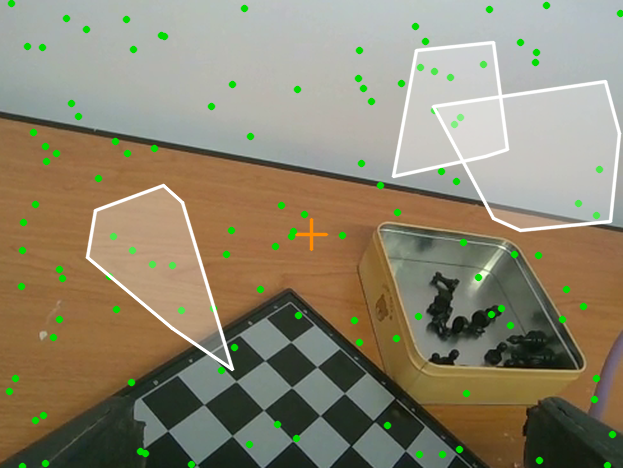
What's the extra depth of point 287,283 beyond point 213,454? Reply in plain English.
6.5 inches, approximately.
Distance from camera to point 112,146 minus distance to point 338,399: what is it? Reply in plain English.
Roughly 7.6 inches.
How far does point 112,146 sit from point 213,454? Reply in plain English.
It's about 15.5 inches.
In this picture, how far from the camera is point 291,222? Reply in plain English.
The camera is 22.6 inches from point 291,222.
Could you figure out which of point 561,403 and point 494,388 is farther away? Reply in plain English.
Point 494,388 is the more distant one.
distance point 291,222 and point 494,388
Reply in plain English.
Around 10.9 inches.
